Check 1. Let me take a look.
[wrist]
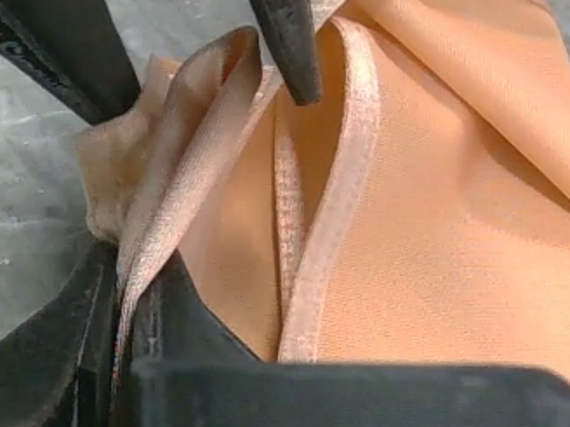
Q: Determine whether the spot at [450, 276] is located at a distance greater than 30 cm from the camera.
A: no
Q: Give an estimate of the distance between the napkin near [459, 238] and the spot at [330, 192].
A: 3.1 cm
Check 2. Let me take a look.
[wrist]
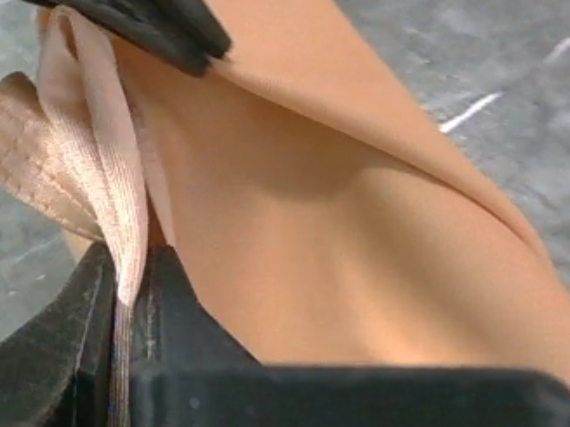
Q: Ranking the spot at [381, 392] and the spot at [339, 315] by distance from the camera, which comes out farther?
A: the spot at [339, 315]
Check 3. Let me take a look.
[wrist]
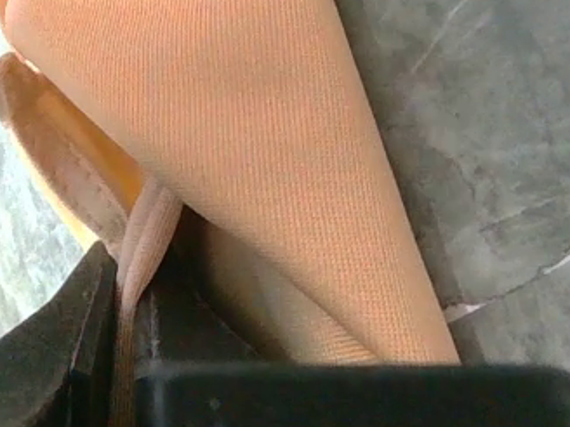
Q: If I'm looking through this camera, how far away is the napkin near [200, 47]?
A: 10.0 cm
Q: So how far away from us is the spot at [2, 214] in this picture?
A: 24.8 cm
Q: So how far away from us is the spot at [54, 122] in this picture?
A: 12.3 cm
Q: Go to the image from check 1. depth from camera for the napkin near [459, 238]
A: 16.7 cm
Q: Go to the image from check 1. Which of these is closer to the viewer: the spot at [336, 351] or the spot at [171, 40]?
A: the spot at [336, 351]
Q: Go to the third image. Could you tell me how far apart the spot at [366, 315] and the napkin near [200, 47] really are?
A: 4.1 cm
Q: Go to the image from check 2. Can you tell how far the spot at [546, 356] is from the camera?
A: 14.6 cm
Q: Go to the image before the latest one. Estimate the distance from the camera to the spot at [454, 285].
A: 15.2 cm
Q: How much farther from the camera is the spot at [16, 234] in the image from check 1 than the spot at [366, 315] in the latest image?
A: 6.1 cm
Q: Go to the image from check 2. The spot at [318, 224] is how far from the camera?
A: 16.1 cm
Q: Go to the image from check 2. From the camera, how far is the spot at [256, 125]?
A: 16.9 cm
